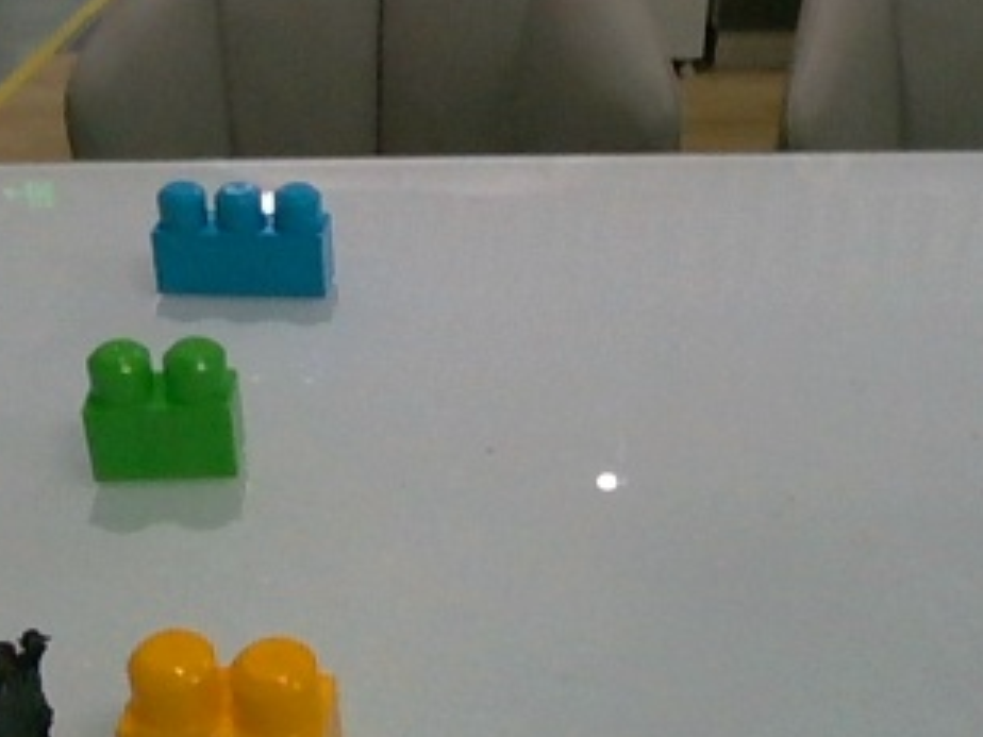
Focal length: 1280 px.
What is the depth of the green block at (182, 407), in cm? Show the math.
Real span ≈ 6.4 cm
Opposite edges: (83, 411), (236, 405)
Span in pixels = √((236 - 83)² + (411 - 405)²) = 153 px
Distance = focal length × real span / span in pixels = 1280 × 6.4 / 153 = 53.5 cm
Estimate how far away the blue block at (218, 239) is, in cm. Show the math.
Real span ≈ 9.7 cm
Opposite edges: (154, 239), (330, 239)
Span in pixels = 330 - 154 = 176 px
Distance = focal length × real span / span in pixels = 1280 × 9.7 / 176 = 70.5 cm
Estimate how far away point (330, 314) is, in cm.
69.1
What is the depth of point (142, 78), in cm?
100.1
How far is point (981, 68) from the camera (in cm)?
102.1
